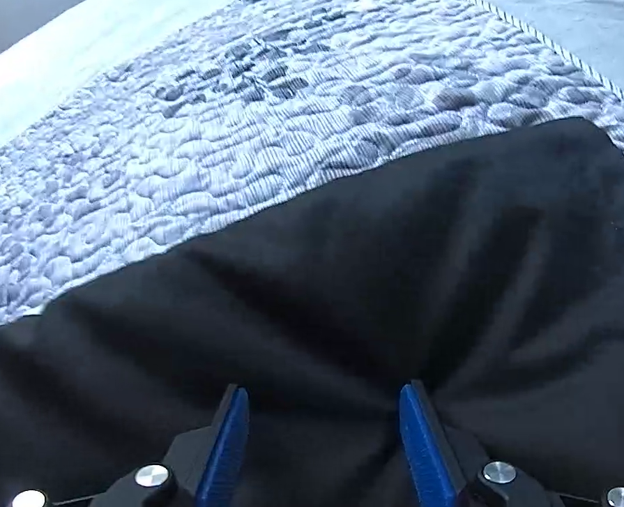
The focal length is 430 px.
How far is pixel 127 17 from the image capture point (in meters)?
0.711

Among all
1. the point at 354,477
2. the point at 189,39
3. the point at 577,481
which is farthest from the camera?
the point at 189,39

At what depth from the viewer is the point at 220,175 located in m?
0.239

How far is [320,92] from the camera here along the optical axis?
0.874 feet

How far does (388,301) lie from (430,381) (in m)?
0.027

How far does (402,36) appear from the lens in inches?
11.22

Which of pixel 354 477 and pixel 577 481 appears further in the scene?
pixel 354 477

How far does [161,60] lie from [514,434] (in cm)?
48.9

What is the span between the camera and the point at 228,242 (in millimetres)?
145

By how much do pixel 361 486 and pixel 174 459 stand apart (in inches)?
2.11

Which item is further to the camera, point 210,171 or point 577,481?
point 210,171

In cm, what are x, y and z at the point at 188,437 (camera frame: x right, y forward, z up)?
(-2.8, 8.8, -4.1)

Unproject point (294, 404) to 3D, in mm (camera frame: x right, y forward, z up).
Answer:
(-5, 120, -44)

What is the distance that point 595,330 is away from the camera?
0.348ft

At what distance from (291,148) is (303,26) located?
0.191 metres

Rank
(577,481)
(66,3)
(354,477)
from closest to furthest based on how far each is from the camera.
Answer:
(577,481), (354,477), (66,3)

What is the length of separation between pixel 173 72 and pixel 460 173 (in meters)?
0.354

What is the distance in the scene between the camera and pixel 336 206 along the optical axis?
0.143 m

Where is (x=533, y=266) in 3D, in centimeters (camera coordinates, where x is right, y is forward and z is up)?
(6.8, 12.1, -0.3)

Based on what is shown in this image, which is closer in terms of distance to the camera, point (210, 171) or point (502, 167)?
point (502, 167)

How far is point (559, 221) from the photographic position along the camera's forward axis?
125 millimetres

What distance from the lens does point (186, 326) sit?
0.427ft

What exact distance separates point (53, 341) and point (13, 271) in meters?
0.172
